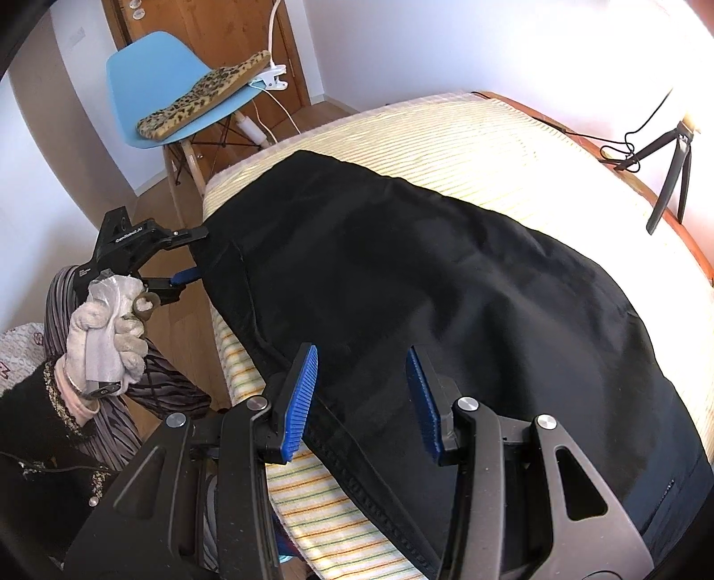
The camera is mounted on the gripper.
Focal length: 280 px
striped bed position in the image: x=469, y=134
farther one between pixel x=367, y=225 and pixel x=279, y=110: Pixel x=279, y=110
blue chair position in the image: x=170, y=85
